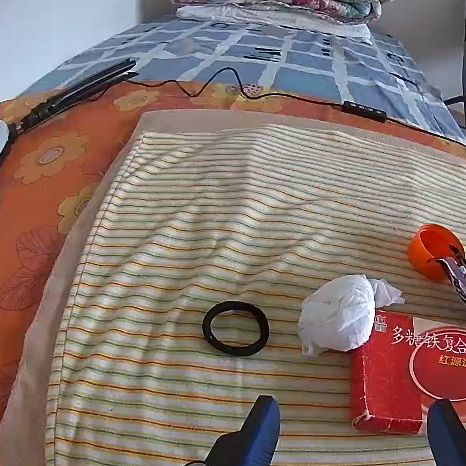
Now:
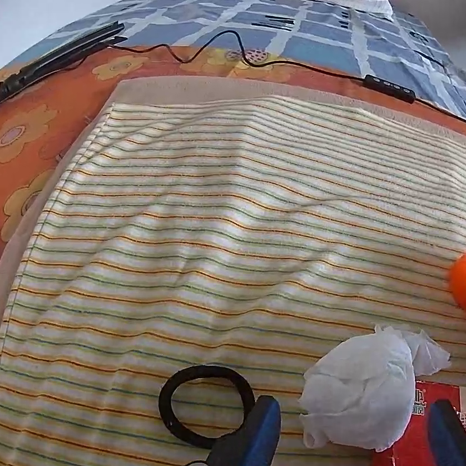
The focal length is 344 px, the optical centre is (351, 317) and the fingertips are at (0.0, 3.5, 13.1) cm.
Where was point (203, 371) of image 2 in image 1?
[232, 305]
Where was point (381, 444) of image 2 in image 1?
[353, 343]
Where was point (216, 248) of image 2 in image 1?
[237, 233]
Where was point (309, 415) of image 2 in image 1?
[305, 330]
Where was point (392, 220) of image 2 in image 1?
[363, 212]
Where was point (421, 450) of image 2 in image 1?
[385, 356]
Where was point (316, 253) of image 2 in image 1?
[308, 235]
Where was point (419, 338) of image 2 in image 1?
[379, 281]
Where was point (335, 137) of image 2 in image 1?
[319, 154]
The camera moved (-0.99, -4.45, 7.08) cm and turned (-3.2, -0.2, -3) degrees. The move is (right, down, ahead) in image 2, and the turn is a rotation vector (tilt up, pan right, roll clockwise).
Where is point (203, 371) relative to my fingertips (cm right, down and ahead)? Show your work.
Same point in image 1: (232, 305)
Lens distortion: significant, but it mostly cancels in the depth
With the camera's turn undone = (232, 305) rotated by (3.2, 0.2, 3) degrees = (234, 280)
Parallax in y = 280 - 371 = -91 px
Pixels from centre = 280 - 317 = -37 px
Depth = (focal length * move down - pixels from centre * move ahead) / parallax = (344 * (-4.45) - (-37) * 7.08) / (-91) = (-1530.8 - (-261.96)) / (-91) = -1268.84 / (-91) = 13.9 cm
Right of the camera ≈ -6.5 cm
Down from the camera ≈ 2.4 cm
From the fingertips = (right, down, depth) - fingertips = (-6.5, 2.4, 13.9) - (0.0, 3.5, 13.1) = (-6.5, -1.1, 0.8) cm
Would closing now pinch that exact spot? no
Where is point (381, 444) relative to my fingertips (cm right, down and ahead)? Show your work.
Same point in image 1: (353, 343)
Lens distortion: small
With the camera's turn undone = (353, 343) rotated by (3.2, 0.2, 3) degrees = (353, 324)
Parallax in y = 324 - 444 = -120 px
Pixels from centre = 324 - 317 = 7 px
Depth = (focal length * move down - pixels from centre * move ahead) / parallax = (344 * (-4.45) - 7 * 7.08) / (-120) = (-1530.8 - 49.56) / (-120) = -1580.36 / (-120) = 13.2 cm
Right of the camera ≈ 1.2 cm
Down from the camera ≈ 5.1 cm
From the fingertips = (right, down, depth) - fingertips = (1.2, 5.1, 13.2) - (0.0, 3.5, 13.1) = (1.2, 1.6, 0.1) cm
Would closing now pinch that exact spot? maybe
